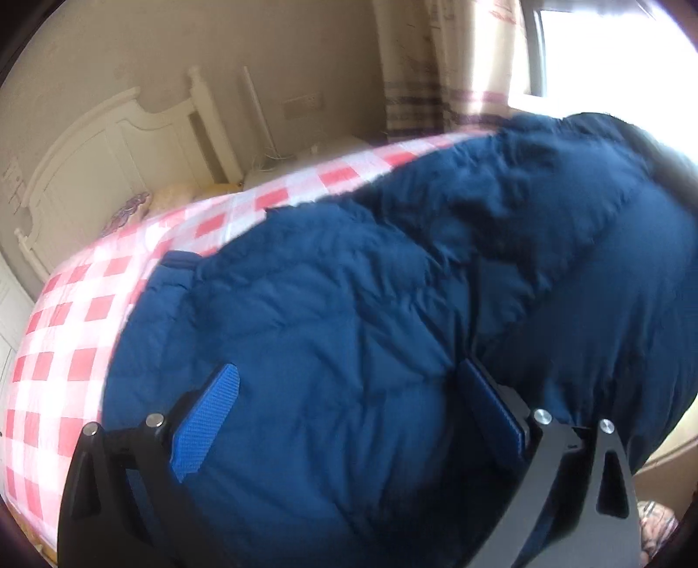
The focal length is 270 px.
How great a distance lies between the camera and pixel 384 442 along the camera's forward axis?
0.304 ft

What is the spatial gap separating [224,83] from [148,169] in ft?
1.58

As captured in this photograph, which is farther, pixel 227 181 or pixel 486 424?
pixel 227 181

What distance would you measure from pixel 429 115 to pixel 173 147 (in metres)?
1.01

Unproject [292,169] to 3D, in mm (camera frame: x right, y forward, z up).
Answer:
(-201, 882, 421)

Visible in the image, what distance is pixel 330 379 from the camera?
4.39 inches

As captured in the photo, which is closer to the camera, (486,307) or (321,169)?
(486,307)

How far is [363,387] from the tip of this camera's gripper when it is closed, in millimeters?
25

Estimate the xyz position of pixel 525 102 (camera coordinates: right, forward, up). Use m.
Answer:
(0.450, 0.449, 0.473)

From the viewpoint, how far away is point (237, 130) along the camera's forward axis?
36.00 inches

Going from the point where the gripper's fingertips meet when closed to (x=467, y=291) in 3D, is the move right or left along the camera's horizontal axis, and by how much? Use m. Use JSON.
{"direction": "right", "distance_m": 0.059}

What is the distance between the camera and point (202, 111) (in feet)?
2.53

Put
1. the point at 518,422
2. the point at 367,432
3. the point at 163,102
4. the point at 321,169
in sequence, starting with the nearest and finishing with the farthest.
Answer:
the point at 518,422 < the point at 367,432 < the point at 321,169 < the point at 163,102

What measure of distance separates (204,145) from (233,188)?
242 millimetres

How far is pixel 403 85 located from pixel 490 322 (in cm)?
91.2

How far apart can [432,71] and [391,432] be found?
1.03 meters

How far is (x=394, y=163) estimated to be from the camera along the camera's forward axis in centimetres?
38.6

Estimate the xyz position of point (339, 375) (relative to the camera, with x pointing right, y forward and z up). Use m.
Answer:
(-0.004, 0.112, -0.037)

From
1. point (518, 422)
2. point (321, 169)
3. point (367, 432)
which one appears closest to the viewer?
point (518, 422)

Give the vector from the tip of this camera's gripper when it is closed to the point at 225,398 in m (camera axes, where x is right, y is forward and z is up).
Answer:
(-0.049, -0.038, -0.009)

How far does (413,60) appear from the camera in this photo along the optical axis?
2.119 feet

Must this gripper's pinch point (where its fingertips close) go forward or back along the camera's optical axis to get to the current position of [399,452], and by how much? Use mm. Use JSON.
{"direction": "back", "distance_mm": 41}

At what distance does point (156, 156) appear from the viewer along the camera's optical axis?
817 mm

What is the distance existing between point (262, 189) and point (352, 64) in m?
0.91

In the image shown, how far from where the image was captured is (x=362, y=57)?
835 millimetres

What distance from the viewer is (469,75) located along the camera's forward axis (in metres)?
0.38

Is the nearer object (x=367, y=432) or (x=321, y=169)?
(x=367, y=432)
